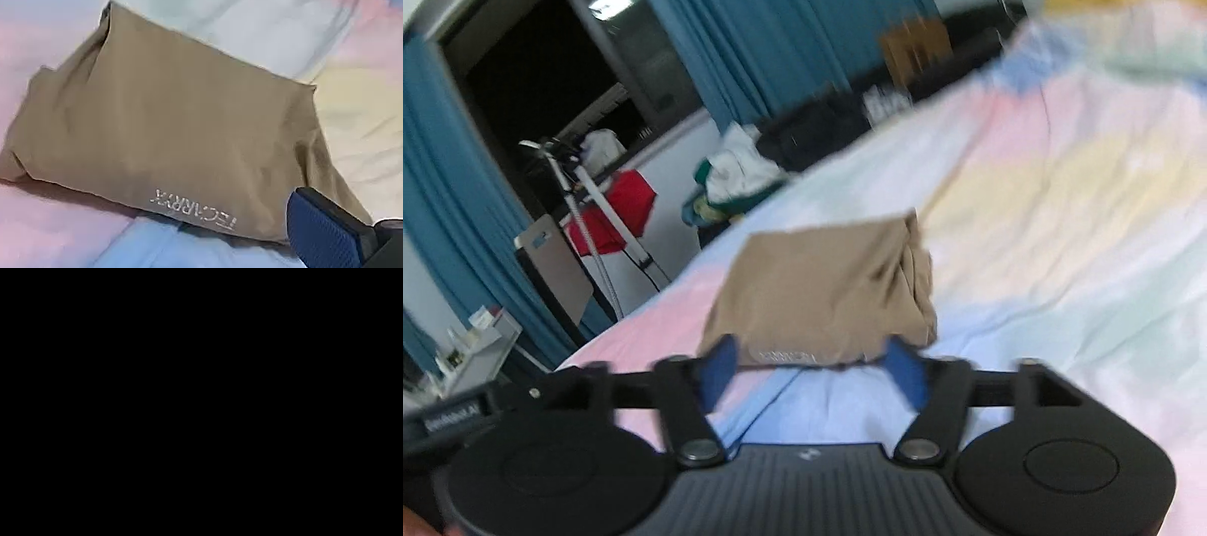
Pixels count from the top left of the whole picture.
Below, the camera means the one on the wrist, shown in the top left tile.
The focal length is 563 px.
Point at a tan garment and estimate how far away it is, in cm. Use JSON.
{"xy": [173, 120], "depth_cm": 42.0}
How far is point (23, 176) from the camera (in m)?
0.389
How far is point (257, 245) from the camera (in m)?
0.386
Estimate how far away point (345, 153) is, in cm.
50.3
